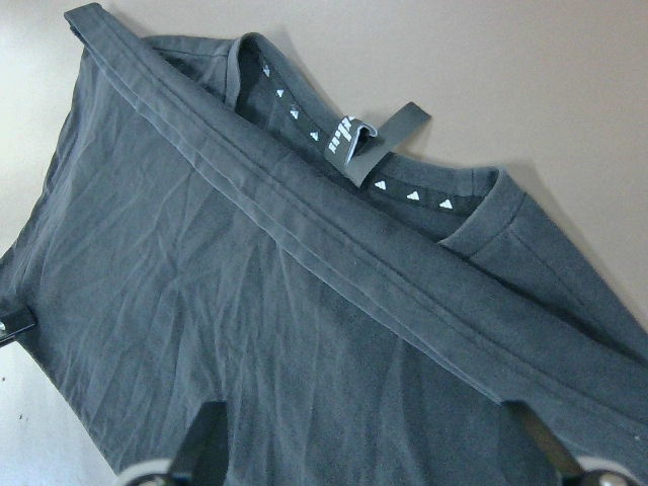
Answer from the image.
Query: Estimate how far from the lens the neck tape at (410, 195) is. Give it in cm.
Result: 26.7 cm.
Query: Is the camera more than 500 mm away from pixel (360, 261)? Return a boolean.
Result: False
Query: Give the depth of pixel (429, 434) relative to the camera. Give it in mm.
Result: Roughly 245 mm.
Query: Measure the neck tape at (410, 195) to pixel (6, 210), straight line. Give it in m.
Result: Straight line: 0.486 m.
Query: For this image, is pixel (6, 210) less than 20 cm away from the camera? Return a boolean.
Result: False
